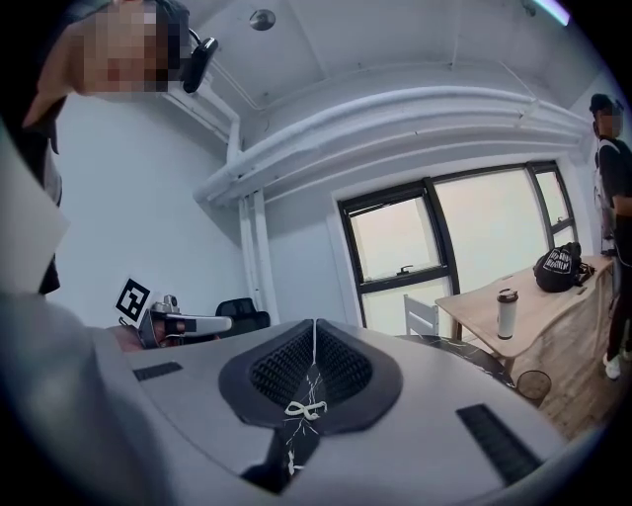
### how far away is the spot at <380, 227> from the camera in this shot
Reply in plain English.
4.7 feet.

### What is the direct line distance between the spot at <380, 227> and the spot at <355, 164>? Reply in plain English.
The distance is about 2.1 feet.

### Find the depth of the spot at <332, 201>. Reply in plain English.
4.1 feet or so.

